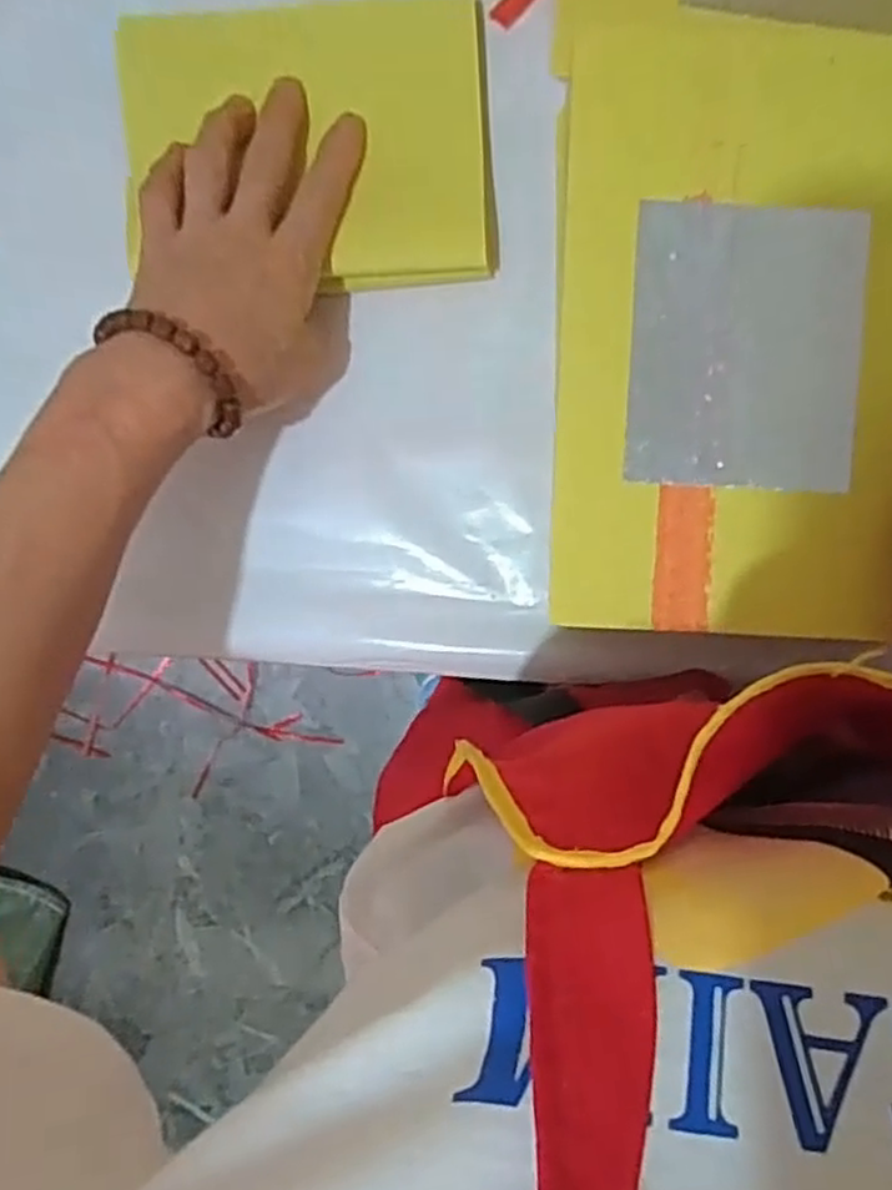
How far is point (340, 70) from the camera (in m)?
0.39
